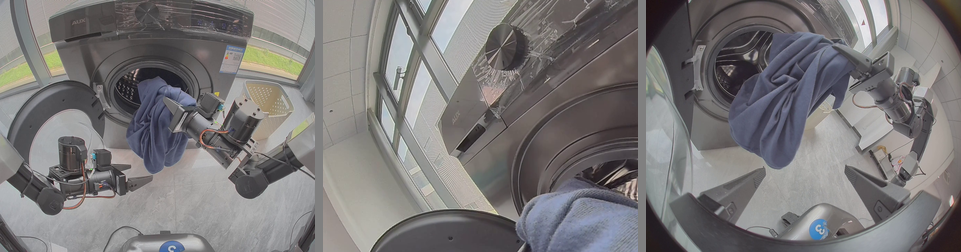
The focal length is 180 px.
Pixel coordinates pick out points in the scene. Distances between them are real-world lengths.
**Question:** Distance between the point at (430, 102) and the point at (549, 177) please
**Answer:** approximately 76.7 in

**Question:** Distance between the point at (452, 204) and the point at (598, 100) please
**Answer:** approximately 105.9 in

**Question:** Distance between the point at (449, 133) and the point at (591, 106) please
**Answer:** approximately 12.1 in

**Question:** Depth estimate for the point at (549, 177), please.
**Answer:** approximately 10.2 in

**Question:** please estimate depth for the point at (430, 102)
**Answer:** approximately 81.1 in

